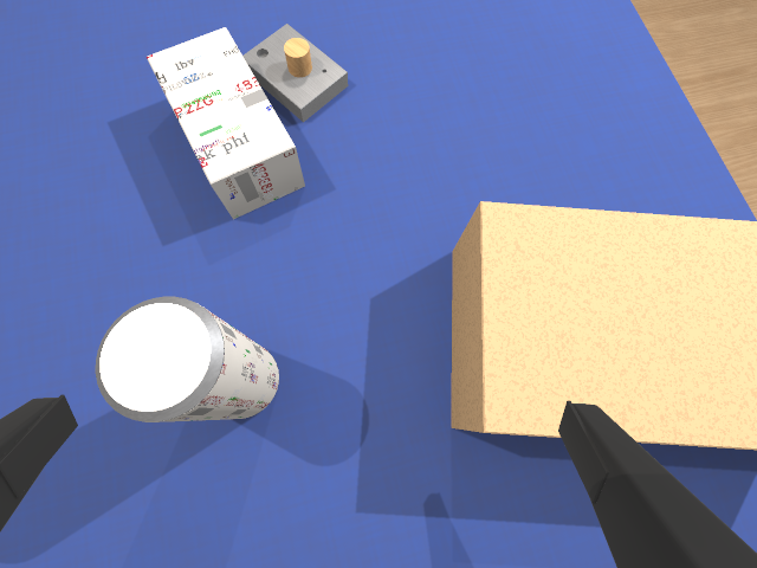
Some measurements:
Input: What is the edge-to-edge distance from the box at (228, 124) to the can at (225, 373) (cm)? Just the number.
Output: 10.2
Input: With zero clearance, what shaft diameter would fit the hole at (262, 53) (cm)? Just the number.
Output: 1.0
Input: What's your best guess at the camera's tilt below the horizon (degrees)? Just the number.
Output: 73
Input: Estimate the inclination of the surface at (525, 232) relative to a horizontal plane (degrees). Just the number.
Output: 0
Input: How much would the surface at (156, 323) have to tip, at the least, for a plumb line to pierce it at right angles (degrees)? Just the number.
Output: 0
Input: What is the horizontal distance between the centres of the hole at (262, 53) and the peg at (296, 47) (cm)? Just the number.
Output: 3.7
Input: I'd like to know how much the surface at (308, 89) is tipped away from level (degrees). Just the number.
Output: 0
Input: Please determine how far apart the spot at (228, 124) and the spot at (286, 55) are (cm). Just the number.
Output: 9.2
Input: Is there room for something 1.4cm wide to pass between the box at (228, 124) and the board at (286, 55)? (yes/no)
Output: No.
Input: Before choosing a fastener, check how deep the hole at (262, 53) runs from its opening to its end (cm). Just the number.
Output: 0.6
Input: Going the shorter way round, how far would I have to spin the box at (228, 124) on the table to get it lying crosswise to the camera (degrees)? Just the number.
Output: 61
